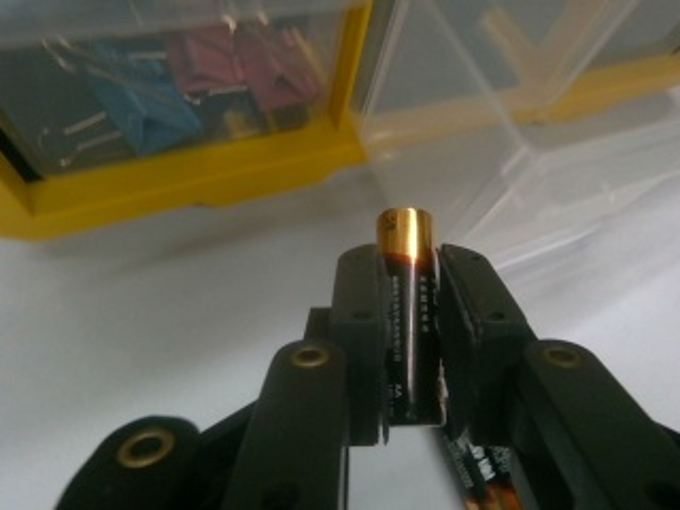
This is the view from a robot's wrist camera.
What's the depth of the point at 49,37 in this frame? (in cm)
11.6 centimetres.
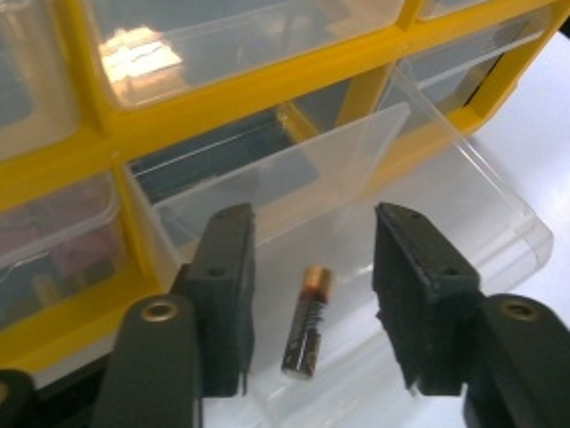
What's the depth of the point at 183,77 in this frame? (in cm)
13.3 centimetres.
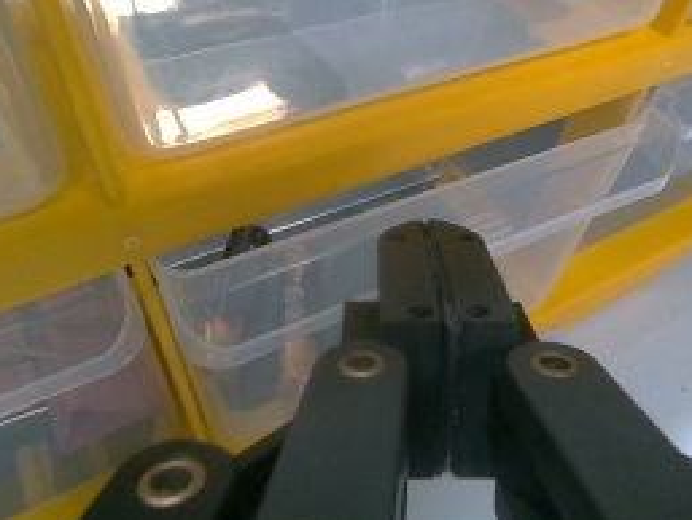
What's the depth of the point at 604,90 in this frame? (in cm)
12.6 centimetres.
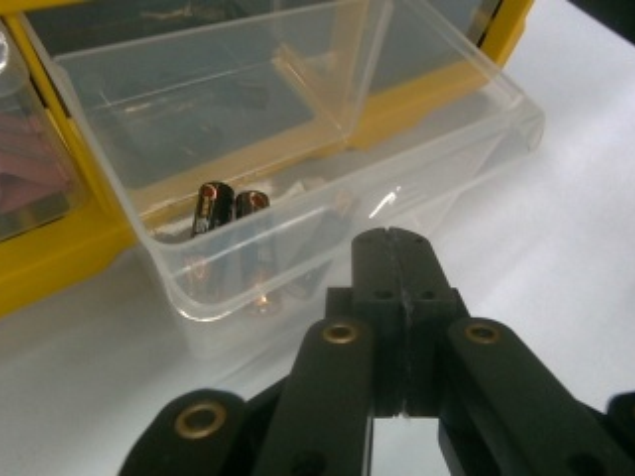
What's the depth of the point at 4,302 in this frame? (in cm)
16.8 centimetres.
